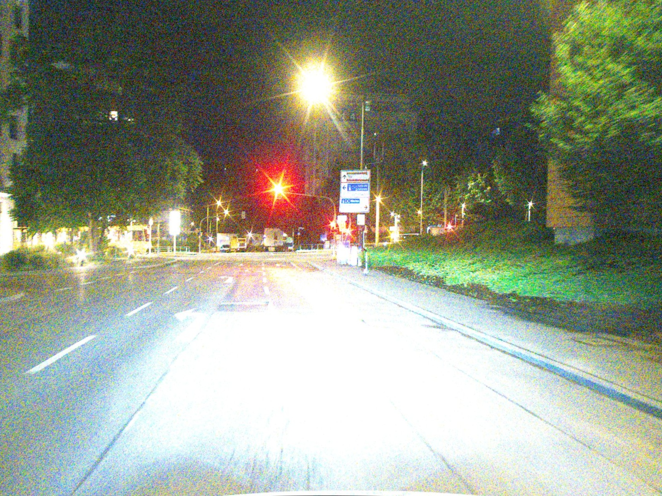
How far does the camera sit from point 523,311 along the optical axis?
49.8ft

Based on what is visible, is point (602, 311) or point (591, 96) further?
point (602, 311)

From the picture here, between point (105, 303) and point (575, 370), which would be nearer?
point (575, 370)

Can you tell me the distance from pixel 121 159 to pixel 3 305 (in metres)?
21.5

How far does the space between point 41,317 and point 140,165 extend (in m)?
25.9

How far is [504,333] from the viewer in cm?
1168

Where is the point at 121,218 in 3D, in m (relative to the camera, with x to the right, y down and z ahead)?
(-12.27, -1.65, 38.94)

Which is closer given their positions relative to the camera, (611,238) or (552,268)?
(552,268)

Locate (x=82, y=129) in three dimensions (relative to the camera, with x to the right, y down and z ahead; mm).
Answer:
(-12861, -5874, 34471)

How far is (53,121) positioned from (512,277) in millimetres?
32632

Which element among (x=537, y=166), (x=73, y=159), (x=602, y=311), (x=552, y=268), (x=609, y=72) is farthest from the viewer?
(x=537, y=166)

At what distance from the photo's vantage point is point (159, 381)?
723 centimetres

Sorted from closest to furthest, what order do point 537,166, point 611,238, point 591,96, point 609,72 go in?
1. point 609,72
2. point 591,96
3. point 611,238
4. point 537,166

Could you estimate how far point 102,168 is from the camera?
118 feet

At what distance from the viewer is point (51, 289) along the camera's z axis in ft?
65.5

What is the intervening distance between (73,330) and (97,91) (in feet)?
103

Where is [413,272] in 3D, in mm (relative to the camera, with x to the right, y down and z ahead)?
(3606, 1005, 29204)

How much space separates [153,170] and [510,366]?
31.6 meters

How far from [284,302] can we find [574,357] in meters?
8.93

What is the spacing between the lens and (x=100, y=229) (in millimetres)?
44786

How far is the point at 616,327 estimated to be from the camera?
12128mm

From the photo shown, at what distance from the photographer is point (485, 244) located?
25.5 metres

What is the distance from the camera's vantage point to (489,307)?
632 inches
